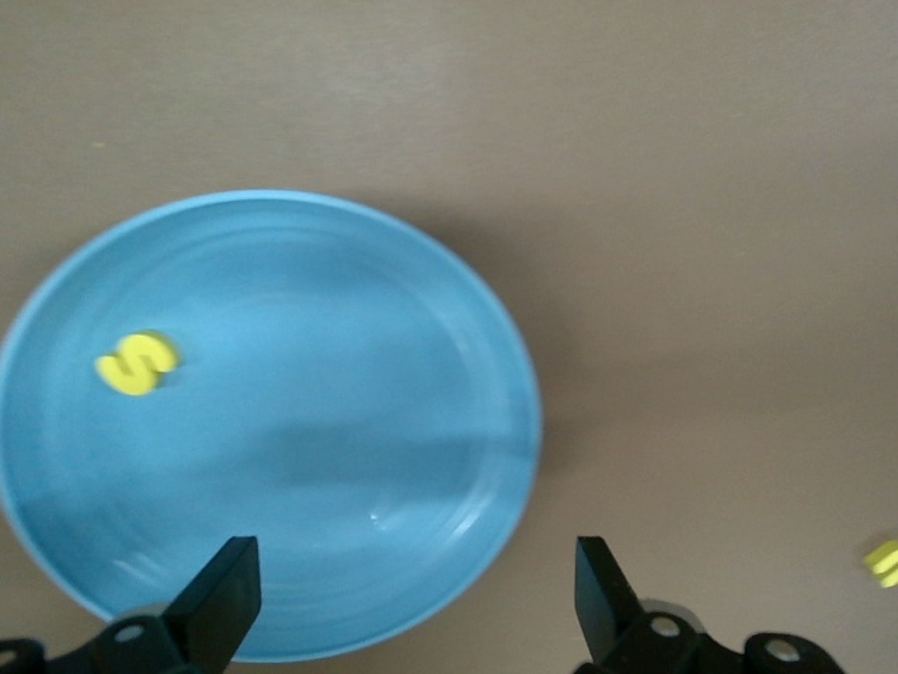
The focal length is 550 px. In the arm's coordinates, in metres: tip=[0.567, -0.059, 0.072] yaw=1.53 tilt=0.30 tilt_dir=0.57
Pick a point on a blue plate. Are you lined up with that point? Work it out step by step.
Blue plate: pixel (323, 464)
Where the gripper would land: (399, 435)
Error right in the image: about -0.033 m
Error up in the image: about -0.010 m
Image right, in the arm's axes = (cos(yaw), sin(yaw)) = (cos(1.53), sin(1.53)) = (0.041, 0.999)
Image up, in the arm's axes = (-sin(yaw), cos(yaw)) = (-0.999, 0.041)
Move = error right * image right + error up * image up = -0.033 * (0.041, 0.999) + (-0.010) * (-0.999, 0.041) = (0.009, -0.033) m
Target = tip + move = (0.567, -0.059) + (0.009, -0.033) = (0.576, -0.092) m
Distance to move = sqrt(0.009^2 + (-0.033)^2) = 0.034 m
Lined up (within 0.02 m)? 0.034 >= 0.02, so no
